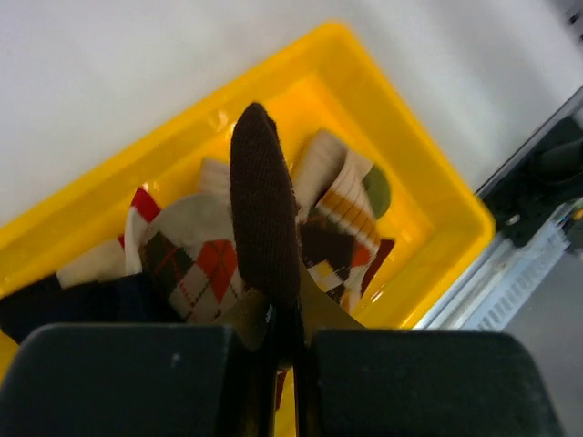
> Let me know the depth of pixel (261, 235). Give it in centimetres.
9.0 cm
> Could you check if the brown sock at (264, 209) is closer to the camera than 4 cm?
no
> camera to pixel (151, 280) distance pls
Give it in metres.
0.256 m
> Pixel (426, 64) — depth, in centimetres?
40.9 cm
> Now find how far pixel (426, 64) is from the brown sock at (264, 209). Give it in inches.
15.7 in
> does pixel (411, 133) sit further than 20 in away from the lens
no
